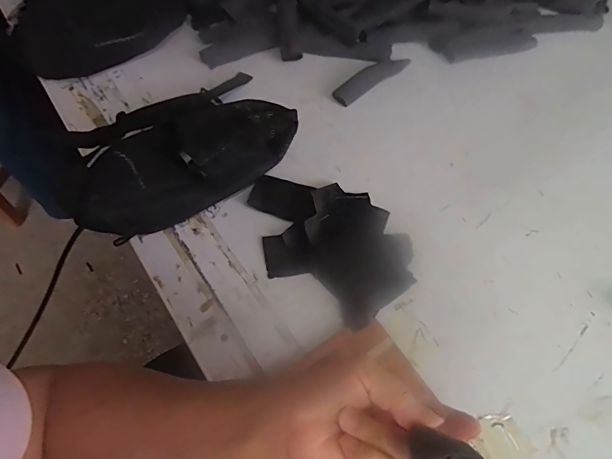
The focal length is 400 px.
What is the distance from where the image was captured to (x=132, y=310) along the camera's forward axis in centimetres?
121.2

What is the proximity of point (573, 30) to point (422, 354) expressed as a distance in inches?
24.97

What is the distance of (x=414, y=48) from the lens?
66.0 cm

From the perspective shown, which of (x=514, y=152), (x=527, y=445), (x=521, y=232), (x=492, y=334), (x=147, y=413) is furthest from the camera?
(x=514, y=152)

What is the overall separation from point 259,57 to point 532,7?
1.577 feet

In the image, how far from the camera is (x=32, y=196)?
1.310m

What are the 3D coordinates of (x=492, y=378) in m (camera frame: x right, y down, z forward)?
(0.201, 0.160, 0.437)

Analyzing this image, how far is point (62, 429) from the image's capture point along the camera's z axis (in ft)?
0.946

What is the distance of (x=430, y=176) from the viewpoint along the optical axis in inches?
22.01

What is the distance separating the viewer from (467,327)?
0.463 metres

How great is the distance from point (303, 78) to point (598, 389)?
1.789 ft

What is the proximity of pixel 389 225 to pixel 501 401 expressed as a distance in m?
0.230

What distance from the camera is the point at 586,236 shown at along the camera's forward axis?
1.719 ft

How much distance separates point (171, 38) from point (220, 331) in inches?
19.46

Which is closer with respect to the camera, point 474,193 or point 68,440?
point 68,440

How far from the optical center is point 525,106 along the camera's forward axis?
2.057 ft

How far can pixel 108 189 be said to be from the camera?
45.2cm

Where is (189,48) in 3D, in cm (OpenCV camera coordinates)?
(-18.7, -28.9, 64.7)

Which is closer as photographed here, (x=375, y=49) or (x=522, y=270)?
(x=522, y=270)

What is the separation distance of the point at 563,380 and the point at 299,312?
29.2 centimetres

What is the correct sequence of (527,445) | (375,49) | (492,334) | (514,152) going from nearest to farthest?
(527,445) < (492,334) < (514,152) < (375,49)

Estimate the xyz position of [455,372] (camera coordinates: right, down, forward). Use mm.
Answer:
(163, 155, 440)

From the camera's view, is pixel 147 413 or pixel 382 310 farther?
pixel 382 310
